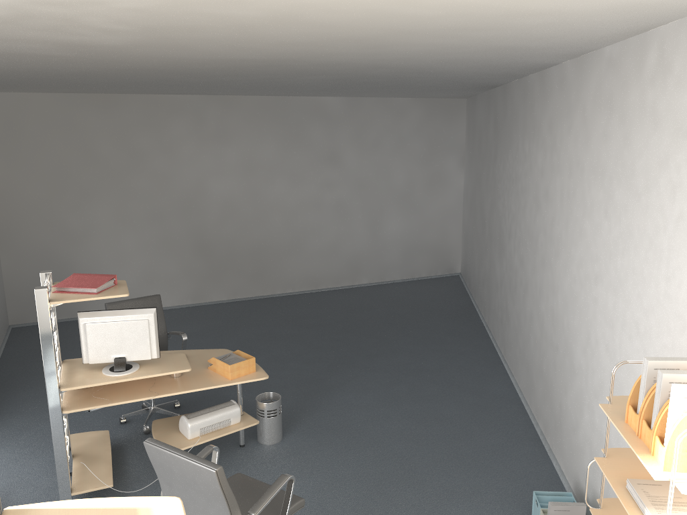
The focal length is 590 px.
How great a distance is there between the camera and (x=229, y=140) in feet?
27.8

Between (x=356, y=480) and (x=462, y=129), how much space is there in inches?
275

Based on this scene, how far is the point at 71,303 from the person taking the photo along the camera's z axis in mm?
8066

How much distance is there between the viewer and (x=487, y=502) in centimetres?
409

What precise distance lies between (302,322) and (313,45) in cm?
496

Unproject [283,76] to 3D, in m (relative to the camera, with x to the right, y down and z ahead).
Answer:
(-0.54, -1.64, 5.39)

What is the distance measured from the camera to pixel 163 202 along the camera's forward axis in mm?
8276

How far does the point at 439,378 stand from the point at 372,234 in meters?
3.91

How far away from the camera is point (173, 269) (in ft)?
27.9

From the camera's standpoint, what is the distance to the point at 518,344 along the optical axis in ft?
19.2

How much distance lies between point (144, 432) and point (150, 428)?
12 centimetres

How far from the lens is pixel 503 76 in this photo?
566 centimetres

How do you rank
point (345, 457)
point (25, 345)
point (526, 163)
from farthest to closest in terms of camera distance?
point (25, 345)
point (526, 163)
point (345, 457)

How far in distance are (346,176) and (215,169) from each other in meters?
2.04

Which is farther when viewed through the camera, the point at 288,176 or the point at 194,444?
the point at 288,176

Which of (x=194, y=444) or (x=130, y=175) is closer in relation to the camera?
(x=194, y=444)

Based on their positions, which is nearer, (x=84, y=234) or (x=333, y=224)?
(x=84, y=234)

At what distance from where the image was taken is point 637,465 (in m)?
2.50

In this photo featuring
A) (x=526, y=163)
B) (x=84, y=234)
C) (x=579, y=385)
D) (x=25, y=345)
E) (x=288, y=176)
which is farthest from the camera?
(x=288, y=176)

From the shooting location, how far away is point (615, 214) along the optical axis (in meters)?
3.42

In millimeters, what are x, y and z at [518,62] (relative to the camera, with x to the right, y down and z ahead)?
(1289, -1443, 4389)

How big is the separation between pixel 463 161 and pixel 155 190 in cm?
501

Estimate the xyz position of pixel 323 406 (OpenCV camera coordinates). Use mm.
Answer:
(-190, 1381, 5530)
